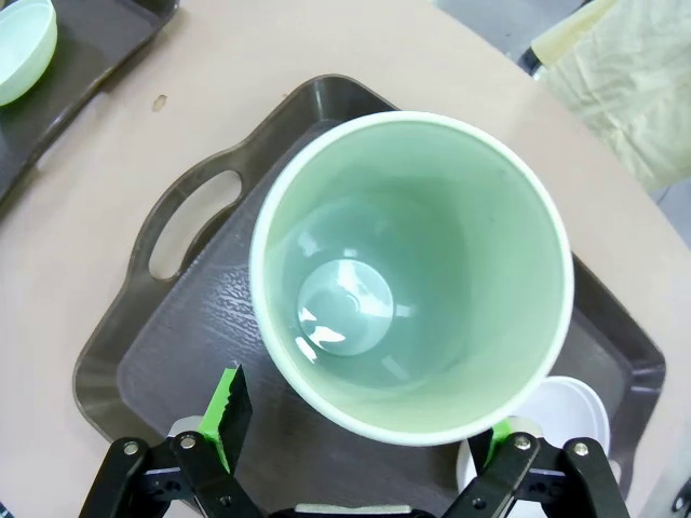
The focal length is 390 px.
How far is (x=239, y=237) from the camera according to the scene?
249 millimetres

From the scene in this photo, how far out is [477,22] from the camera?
1.381m

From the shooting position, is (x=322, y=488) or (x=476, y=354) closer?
(x=476, y=354)

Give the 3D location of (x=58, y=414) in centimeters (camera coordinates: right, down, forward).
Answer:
(-20.9, 10.8, 21.3)

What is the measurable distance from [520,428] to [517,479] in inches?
0.89

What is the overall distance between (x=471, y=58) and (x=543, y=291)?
28.0cm

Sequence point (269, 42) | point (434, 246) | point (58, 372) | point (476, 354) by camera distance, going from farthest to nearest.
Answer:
point (269, 42)
point (58, 372)
point (434, 246)
point (476, 354)

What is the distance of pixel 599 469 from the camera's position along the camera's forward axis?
0.074m

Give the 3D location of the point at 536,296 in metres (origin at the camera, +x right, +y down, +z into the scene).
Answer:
(0.057, 0.009, 0.109)

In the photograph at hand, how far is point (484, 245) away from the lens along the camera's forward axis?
0.395 ft

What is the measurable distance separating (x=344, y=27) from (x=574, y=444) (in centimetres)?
33.0

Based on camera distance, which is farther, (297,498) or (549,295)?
(297,498)

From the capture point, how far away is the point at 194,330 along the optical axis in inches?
9.27

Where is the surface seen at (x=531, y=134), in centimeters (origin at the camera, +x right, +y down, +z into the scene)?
(15.9, -11.3, 30.0)

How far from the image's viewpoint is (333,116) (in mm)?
272

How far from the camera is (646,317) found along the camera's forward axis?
292mm

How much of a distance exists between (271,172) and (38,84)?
0.803 ft

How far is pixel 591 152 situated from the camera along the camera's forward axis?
0.308 metres

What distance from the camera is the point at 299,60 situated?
28.0 centimetres

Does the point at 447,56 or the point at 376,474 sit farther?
the point at 447,56

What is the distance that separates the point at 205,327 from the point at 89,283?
9.4 centimetres

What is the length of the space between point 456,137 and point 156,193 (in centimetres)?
22.0

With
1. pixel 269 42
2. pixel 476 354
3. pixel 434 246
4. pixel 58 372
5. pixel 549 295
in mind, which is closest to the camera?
pixel 549 295
